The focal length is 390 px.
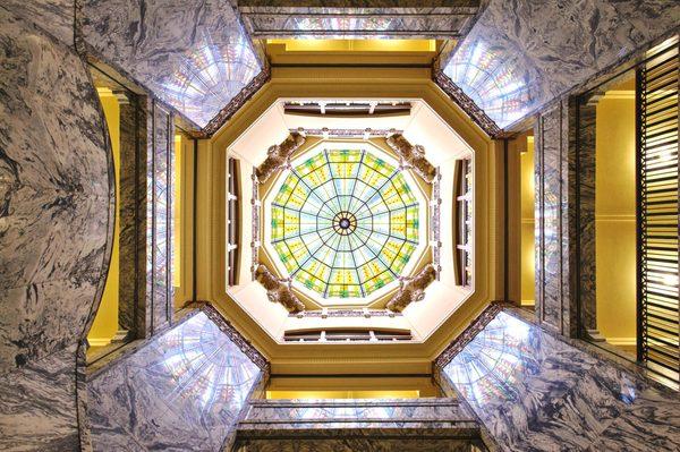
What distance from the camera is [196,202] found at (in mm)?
9203

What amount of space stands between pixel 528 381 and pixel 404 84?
6.74 m

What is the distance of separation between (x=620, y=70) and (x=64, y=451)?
7672mm

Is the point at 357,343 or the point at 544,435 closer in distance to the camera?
the point at 544,435

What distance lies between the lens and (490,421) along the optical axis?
7.16 m

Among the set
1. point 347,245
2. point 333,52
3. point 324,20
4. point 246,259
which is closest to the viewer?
point 324,20

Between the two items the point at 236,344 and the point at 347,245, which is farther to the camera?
the point at 347,245

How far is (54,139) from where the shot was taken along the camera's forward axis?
3.85 m

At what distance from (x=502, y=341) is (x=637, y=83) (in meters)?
5.10

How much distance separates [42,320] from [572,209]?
23.2 ft

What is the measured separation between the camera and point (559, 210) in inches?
255

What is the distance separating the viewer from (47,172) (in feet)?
12.3

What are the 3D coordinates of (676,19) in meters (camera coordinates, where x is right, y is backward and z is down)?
(3.33, -3.90, -2.04)

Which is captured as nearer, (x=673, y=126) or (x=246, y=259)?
(x=673, y=126)

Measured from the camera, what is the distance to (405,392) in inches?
451

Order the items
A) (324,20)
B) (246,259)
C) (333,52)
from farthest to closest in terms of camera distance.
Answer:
(246,259), (333,52), (324,20)

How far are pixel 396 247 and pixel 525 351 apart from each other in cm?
865

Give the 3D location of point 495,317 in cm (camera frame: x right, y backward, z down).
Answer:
(345, -873, 203)

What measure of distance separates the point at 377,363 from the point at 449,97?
668 cm

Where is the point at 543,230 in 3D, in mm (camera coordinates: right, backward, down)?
(3626, -7023, 81)

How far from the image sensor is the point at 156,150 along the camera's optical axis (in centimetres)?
642

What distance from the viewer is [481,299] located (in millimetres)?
9500

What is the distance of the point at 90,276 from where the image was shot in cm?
438
